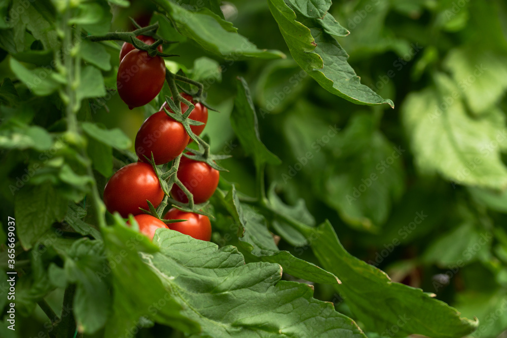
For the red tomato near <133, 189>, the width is 3 centimeters.
